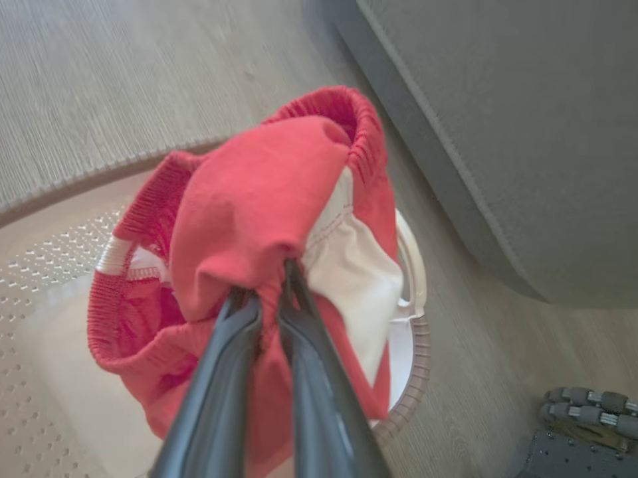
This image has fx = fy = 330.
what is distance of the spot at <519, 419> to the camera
I'd say 445 millimeters.
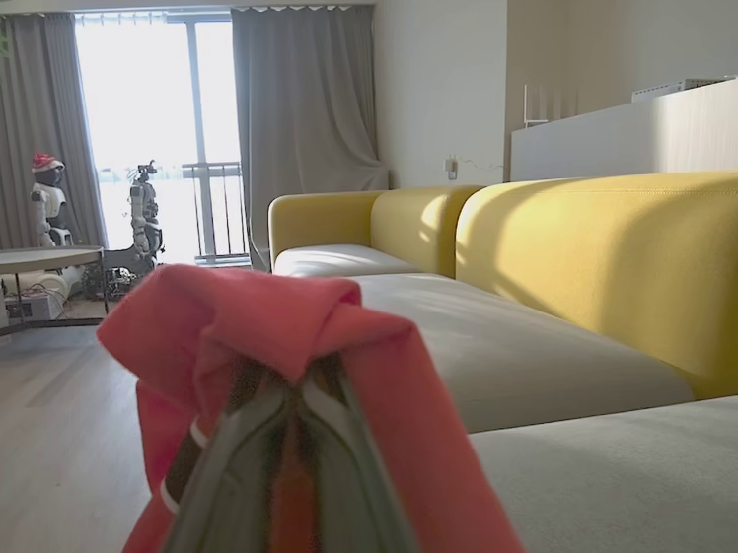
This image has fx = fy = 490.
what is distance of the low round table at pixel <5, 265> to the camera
I'd say 1891 millimeters.
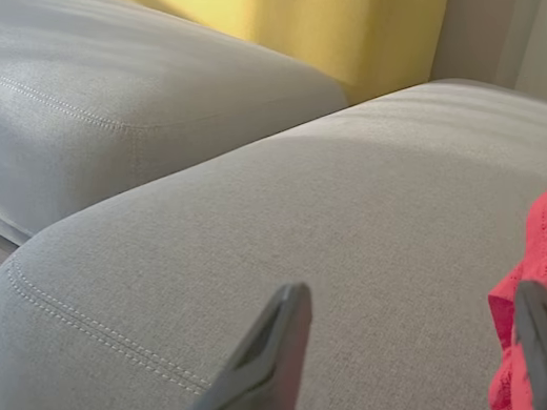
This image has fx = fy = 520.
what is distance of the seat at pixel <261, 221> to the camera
I'd say 482 millimeters.
